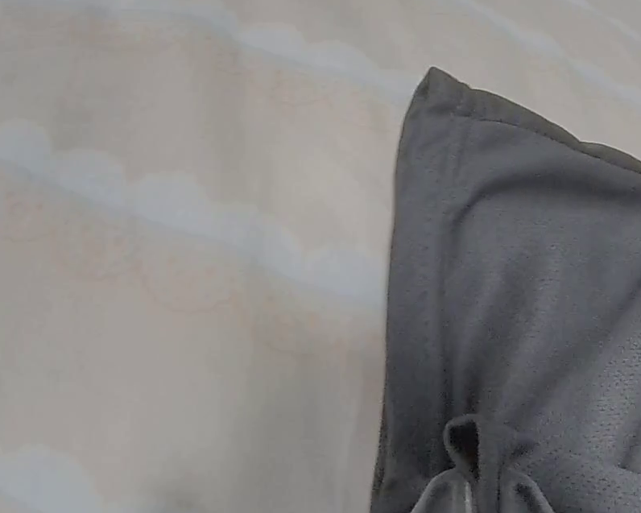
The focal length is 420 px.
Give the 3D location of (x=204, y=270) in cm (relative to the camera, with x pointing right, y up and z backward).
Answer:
(-3.1, -0.4, -11.5)

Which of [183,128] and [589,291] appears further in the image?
[183,128]

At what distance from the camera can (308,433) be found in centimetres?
9.8

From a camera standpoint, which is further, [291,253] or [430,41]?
[430,41]

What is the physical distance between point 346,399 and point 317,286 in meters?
0.031

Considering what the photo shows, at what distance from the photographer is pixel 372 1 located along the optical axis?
0.175 m

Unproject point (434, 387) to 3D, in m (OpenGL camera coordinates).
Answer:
(0.026, -0.032, -0.095)

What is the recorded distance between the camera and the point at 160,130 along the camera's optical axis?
135mm

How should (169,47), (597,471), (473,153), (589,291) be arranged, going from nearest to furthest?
(597,471) → (589,291) → (473,153) → (169,47)

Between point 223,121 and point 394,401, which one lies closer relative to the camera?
point 394,401

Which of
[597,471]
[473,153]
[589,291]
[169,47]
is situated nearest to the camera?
[597,471]

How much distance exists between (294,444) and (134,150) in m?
0.097

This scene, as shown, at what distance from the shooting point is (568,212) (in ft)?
0.390

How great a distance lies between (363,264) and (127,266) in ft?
0.210

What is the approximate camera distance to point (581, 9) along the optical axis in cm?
20.4

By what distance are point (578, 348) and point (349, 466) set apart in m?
0.070

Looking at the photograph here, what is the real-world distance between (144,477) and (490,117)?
0.149 meters

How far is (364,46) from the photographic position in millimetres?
160

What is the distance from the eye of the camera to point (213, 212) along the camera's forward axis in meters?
0.123

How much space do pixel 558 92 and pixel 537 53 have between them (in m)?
0.027

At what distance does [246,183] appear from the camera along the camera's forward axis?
0.128 metres

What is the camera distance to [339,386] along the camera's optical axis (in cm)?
10.3

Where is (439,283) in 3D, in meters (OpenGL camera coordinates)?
(0.031, -0.007, -0.107)
